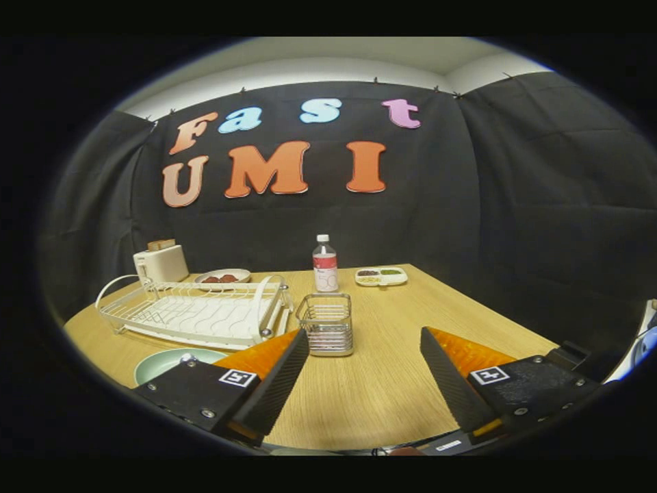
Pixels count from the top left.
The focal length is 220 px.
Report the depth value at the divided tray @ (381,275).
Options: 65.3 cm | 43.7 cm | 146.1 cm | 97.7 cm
65.3 cm
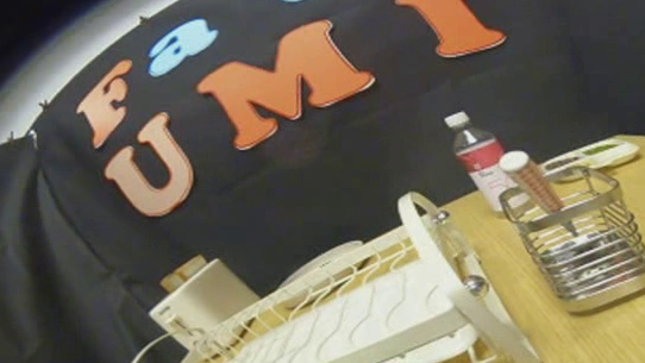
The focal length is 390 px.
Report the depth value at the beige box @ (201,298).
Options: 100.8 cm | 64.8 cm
64.8 cm
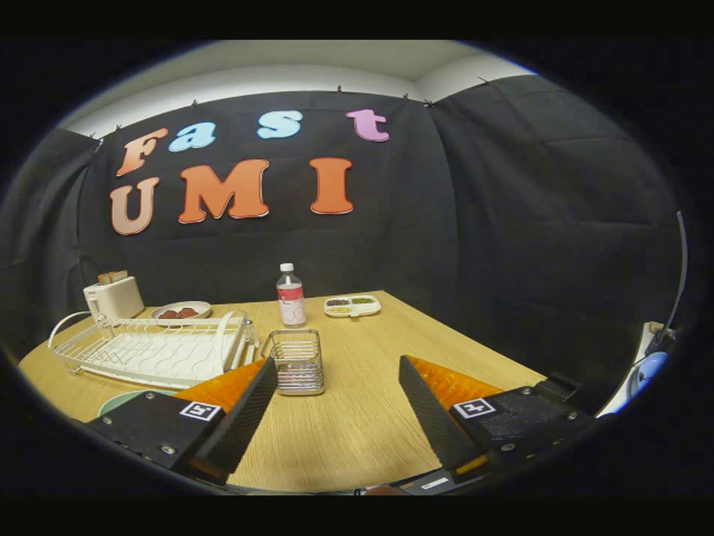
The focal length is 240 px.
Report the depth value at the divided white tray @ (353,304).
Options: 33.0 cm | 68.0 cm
68.0 cm
